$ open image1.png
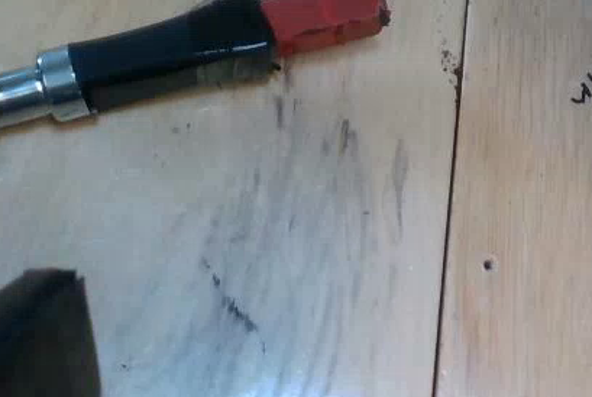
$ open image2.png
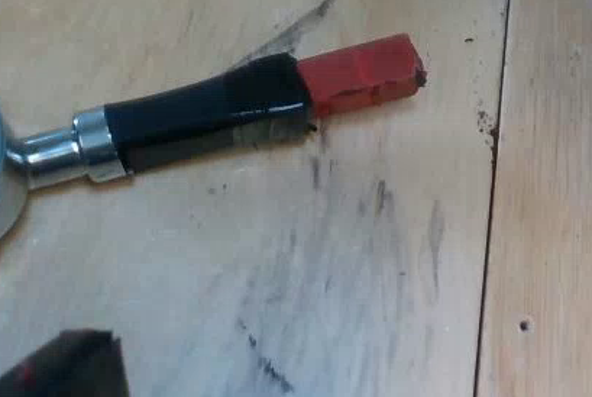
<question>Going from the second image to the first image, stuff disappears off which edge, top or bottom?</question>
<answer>top</answer>
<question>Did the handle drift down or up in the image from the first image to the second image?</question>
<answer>down</answer>
